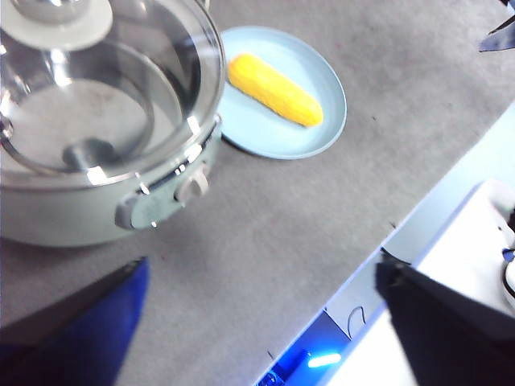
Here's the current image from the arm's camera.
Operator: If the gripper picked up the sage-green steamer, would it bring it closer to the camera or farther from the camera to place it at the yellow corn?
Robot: farther
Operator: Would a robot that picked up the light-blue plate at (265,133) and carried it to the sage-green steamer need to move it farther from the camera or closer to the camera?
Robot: closer
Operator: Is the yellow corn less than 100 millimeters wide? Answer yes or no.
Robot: Yes
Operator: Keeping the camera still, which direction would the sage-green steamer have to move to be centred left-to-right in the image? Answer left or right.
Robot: right
